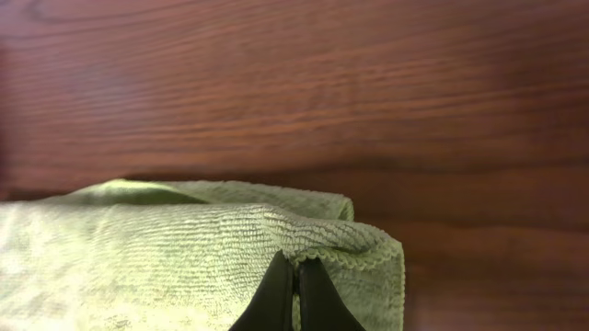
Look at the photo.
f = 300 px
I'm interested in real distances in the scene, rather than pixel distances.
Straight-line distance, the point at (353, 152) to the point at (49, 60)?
Roughly 29.7 centimeters
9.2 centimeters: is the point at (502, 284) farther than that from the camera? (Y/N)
Y
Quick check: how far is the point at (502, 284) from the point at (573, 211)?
Roughly 4.3 centimeters
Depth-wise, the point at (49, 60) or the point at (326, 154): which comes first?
The point at (326, 154)
